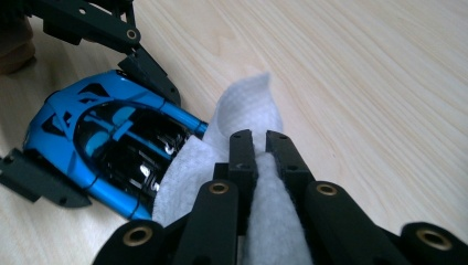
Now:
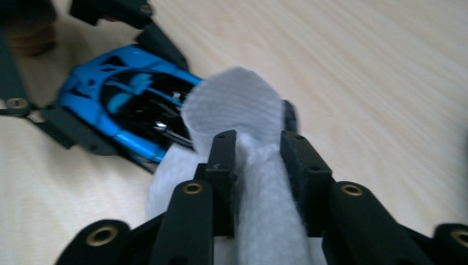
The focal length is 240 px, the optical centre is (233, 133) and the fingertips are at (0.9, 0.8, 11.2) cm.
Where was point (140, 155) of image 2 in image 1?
[118, 211]
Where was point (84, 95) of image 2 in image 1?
[58, 131]
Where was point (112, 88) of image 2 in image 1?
[90, 126]
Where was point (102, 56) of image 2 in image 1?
[82, 82]
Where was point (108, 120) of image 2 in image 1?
[83, 166]
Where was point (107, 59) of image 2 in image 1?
[87, 86]
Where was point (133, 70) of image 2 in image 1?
[116, 102]
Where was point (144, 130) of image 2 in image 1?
[124, 181]
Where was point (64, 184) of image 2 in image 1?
[35, 238]
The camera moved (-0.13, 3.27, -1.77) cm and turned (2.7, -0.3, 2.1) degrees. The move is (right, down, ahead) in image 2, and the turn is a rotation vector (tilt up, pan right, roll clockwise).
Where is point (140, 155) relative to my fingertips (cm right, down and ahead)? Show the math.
Same point in image 1: (118, 211)
Lens distortion: small
Without the rotation = (118, 211) rotated by (-2.7, 0.3, -2.1) degrees = (121, 228)
Disparity in y = 228 - 155 = 73 px
Pixels from centre = 228 - 133 = 95 px
Depth = (focal length × move down - pixels from centre × move ahead) / disparity = (240 × 3.27 - 95 × (-1.77)) / 73 = (784.8 - (-168.15)) / 73 = 952.95 / 73 = 13.1 cm
Right of the camera = (x - centre x) × depth / focal length = (140 - 233) × 13.1 / 240 = -5.1 cm
Down from the camera = (y - centre y) × depth / focal length = (155 - 133) × 13.1 / 240 = 1.2 cm
From the fingertips = (right, down, depth) - fingertips = (-5.1, 1.2, 13.1) - (0.9, 0.8, 11.2) = (-6.0, 0.4, 1.9) cm
Between the fingers? no
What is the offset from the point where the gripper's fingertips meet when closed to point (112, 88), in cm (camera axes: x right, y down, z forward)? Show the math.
Same point in image 1: (90, 126)
Lens distortion: small
Without the rotation = (90, 126) rotated by (-2.7, 0.3, -2.1) degrees = (92, 143)
Disparity in y = 143 - 88 = 55 px
Pixels from centre = 143 - 133 = 10 px
Depth = (focal length × move down - pixels from centre × move ahead) / disparity = (240 × 3.27 - 10 × (-1.77)) / 55 = (784.8 - (-17.7)) / 55 = 802.5 / 55 = 14.6 cm
Right of the camera = (x - centre x) × depth / focal length = (112 - 233) × 14.6 / 240 = -7.4 cm
Down from the camera = (y - centre y) × depth / focal length = (88 - 133) × 14.6 / 240 = -2.7 cm
From the fingertips = (right, down, depth) - fingertips = (-7.4, -2.7, 14.6) - (0.9, 0.8, 11.2) = (-8.3, -3.5, 3.4) cm
Between the fingers? no
